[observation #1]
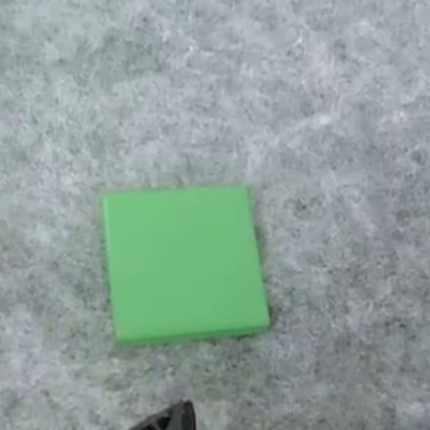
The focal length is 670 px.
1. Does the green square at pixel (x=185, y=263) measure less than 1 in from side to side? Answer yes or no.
no
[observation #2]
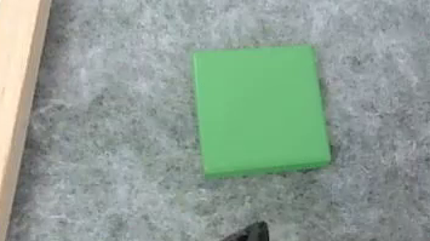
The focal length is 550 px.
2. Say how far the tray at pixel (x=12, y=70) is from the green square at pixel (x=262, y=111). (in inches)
It comes to 2.6 in.
